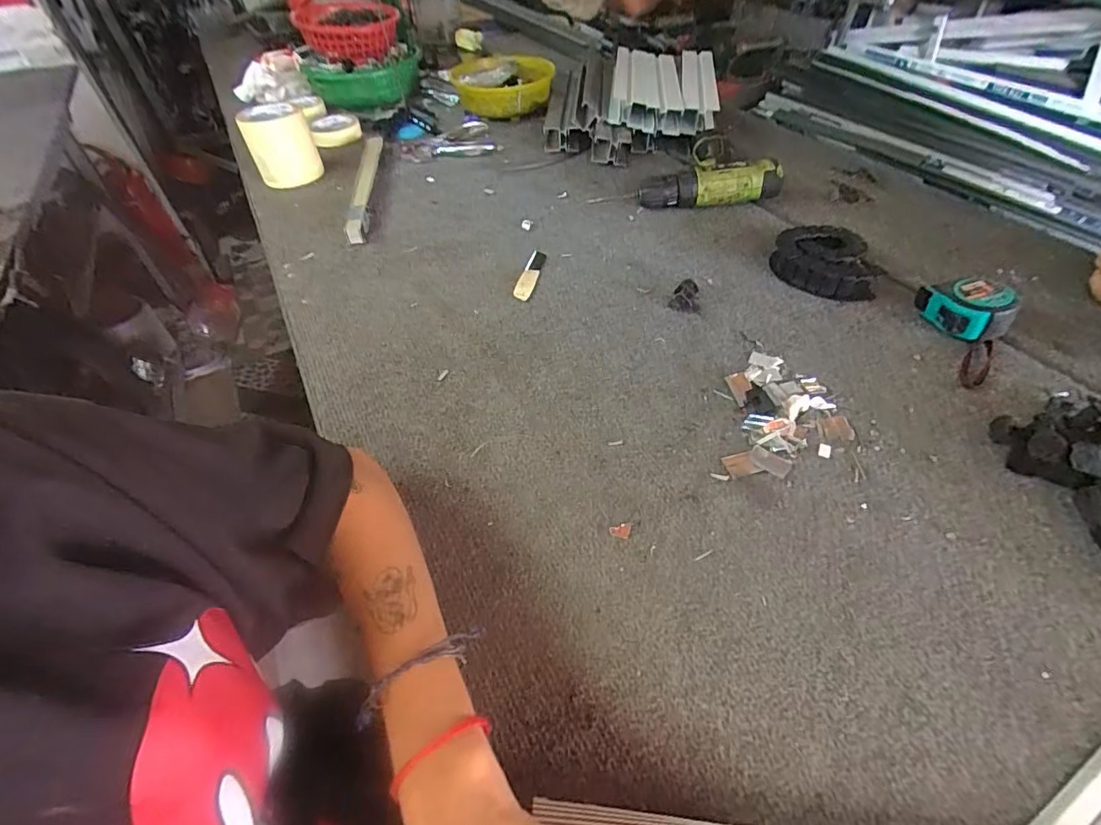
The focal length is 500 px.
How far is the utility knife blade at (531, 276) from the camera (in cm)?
58.3
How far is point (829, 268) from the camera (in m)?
0.535
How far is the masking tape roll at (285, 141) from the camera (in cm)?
71.7
